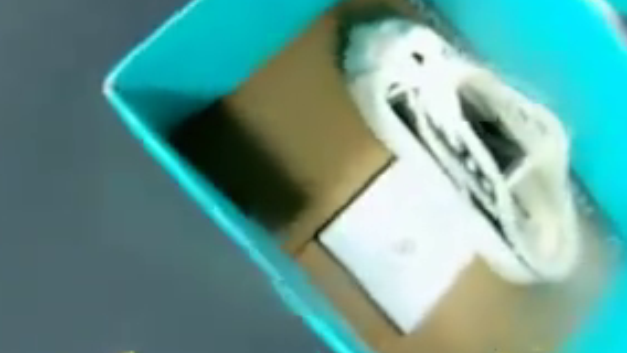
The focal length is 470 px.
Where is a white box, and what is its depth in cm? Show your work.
Position in the image: (400, 241)
Endpoints: (362, 191), (454, 283)
Size in pixels = √((454 - 362)² + (283 - 191)²) = 130 px
Actual size ≈ 11.5 cm
Depth = focal length × actual size / size in pixels = 470 × 11.5 / 130 = 41.6 cm
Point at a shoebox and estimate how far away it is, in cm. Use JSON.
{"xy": [235, 93], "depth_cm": 38.5}
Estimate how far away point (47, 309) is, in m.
0.342
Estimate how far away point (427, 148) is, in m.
0.361
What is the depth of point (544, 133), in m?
0.318
